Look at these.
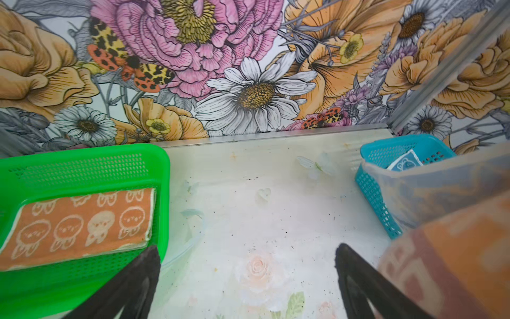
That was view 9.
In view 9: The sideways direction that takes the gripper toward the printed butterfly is left.
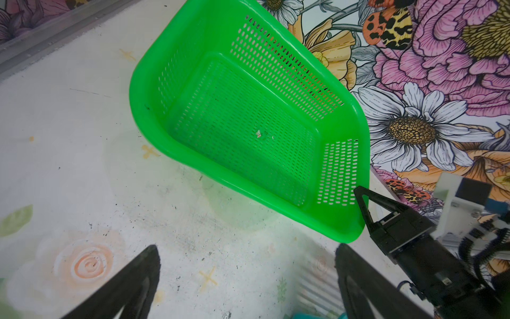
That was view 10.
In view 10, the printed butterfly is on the right.
